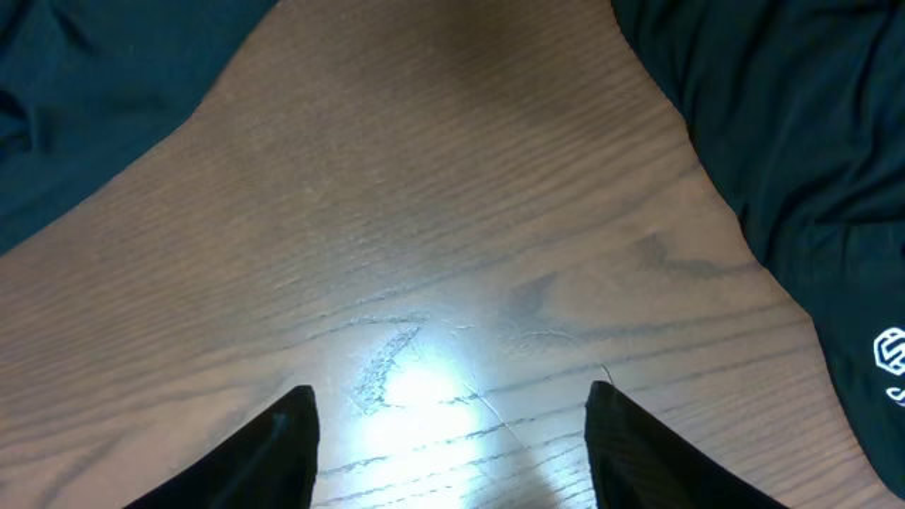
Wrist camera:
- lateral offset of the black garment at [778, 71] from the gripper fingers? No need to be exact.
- Right: 16 cm.
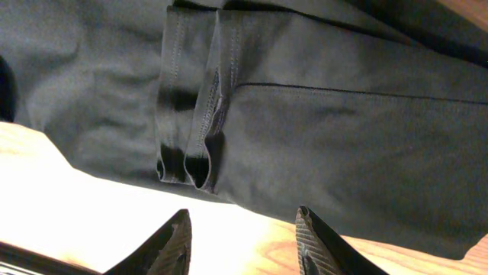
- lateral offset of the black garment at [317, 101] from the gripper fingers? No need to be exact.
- Right: 5 cm.
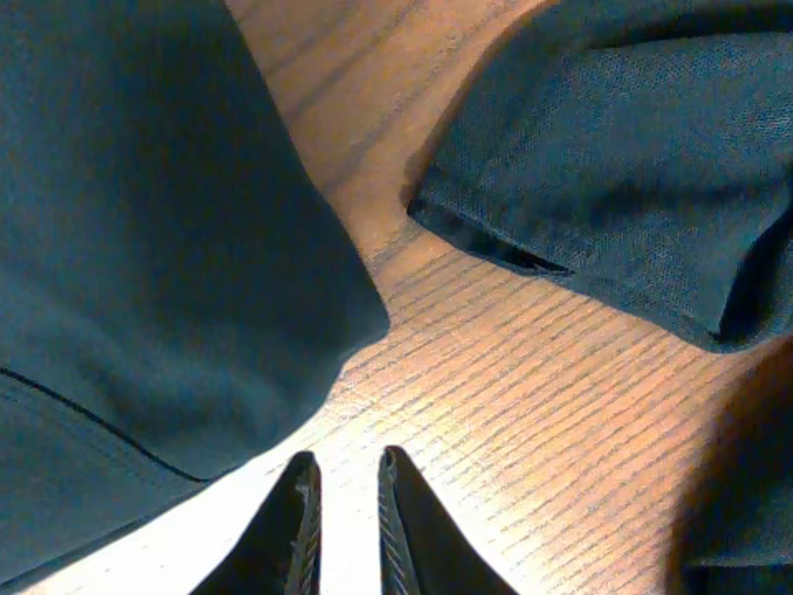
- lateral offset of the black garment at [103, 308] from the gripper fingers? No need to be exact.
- Left: 6 cm.
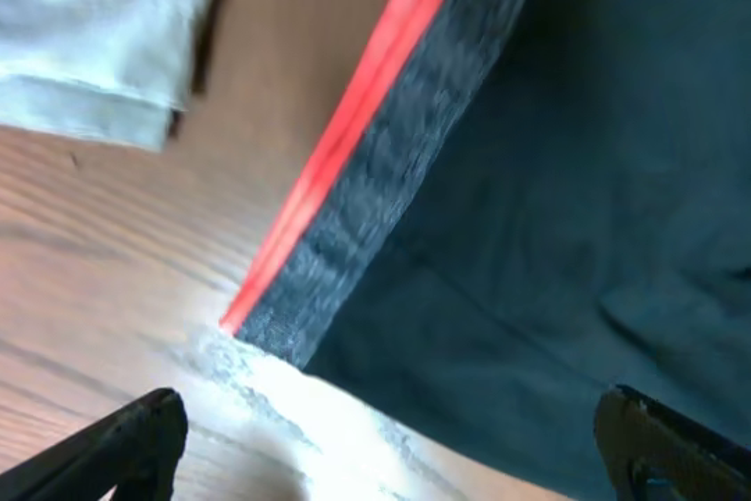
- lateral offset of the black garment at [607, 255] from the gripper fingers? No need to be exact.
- Right: 12 cm.
